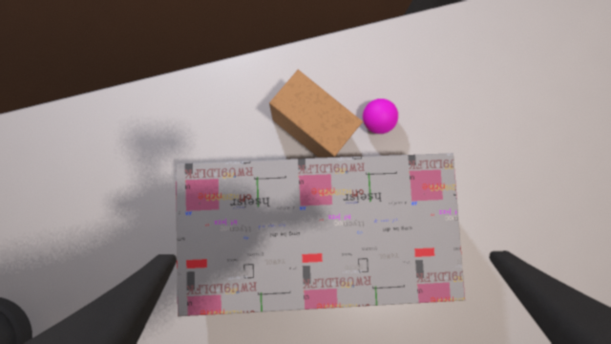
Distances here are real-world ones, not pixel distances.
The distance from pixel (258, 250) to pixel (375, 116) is 19.0 cm.
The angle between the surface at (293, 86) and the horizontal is 0 degrees.
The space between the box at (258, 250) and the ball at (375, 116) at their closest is 3.5 cm.
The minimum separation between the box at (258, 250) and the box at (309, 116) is 0.4 cm.
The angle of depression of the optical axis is 84 degrees.
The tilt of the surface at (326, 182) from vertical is 90 degrees.
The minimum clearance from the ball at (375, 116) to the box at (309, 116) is 1.5 cm.
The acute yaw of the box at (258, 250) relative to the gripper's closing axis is 2 degrees.
